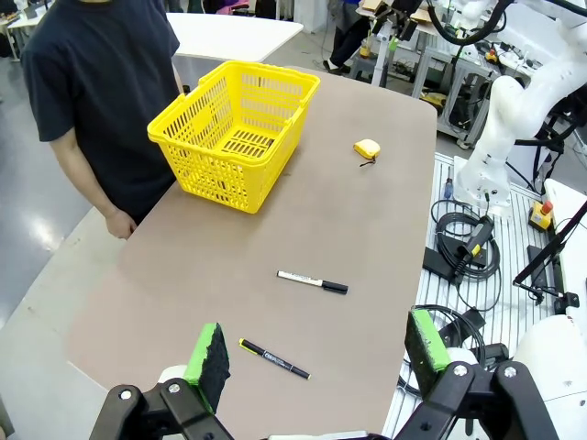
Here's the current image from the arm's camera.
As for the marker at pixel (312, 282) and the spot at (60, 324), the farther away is the spot at (60, 324).
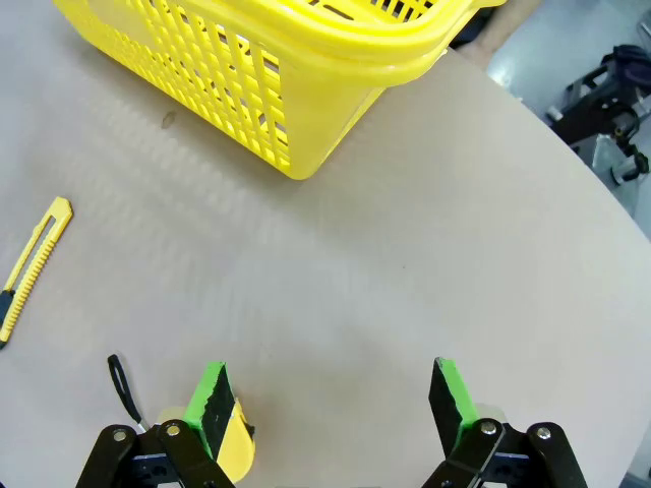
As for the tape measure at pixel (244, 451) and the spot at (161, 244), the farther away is the spot at (161, 244).
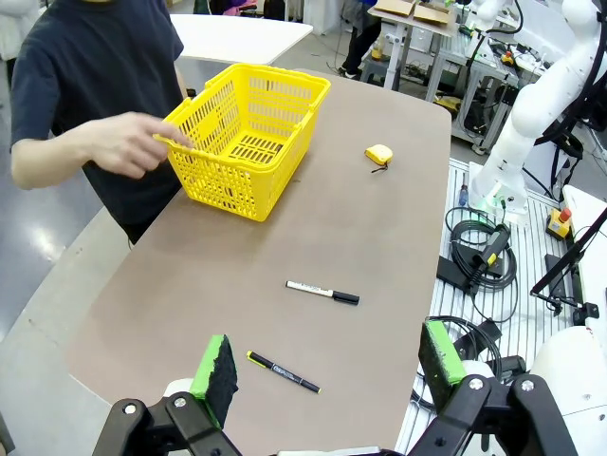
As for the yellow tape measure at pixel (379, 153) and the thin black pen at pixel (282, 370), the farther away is the yellow tape measure.
